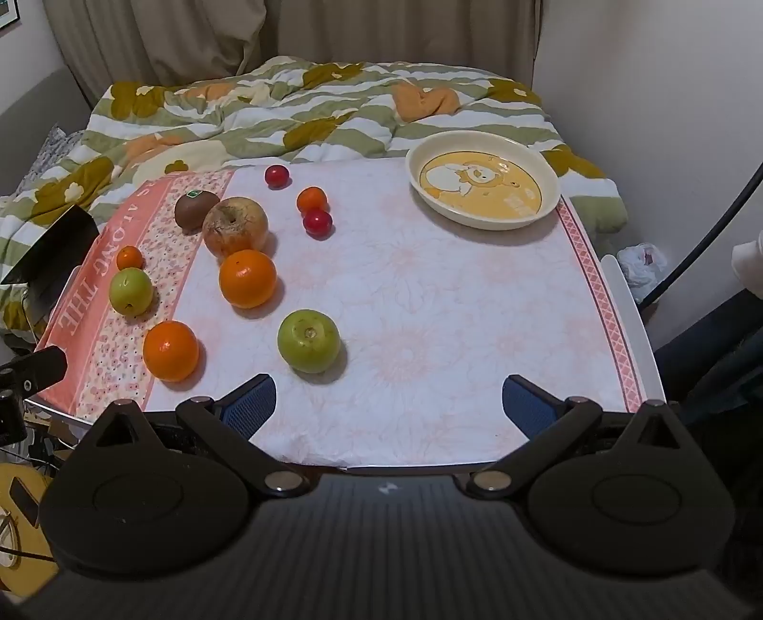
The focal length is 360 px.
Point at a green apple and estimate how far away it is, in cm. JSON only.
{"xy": [308, 336], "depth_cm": 27.2}
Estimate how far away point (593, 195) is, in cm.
58.7
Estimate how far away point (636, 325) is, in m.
0.280
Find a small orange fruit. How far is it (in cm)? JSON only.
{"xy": [314, 197], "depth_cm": 39.5}
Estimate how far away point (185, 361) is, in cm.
27.5
